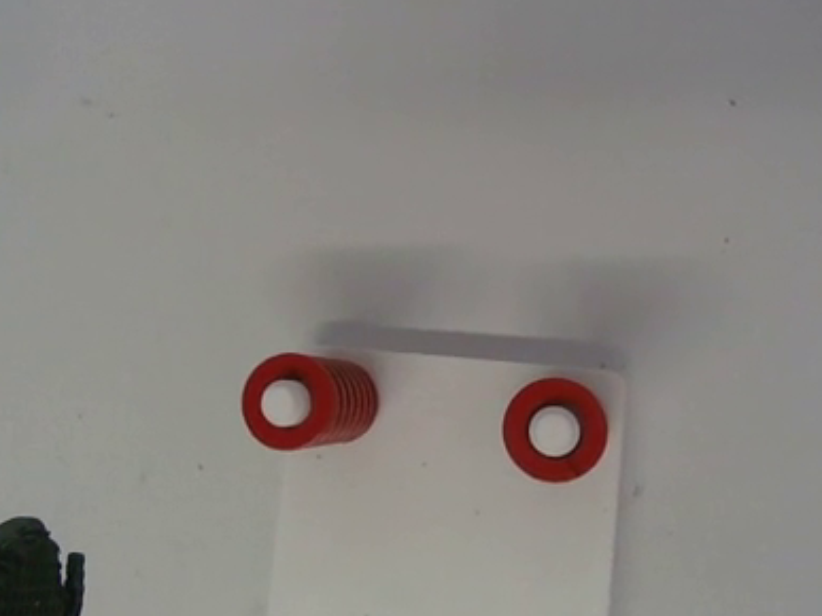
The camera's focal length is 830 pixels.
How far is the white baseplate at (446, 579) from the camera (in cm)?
29.3
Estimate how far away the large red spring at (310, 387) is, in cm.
24.4
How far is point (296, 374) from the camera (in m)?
0.253
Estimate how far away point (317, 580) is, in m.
0.296
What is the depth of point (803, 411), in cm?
28.8
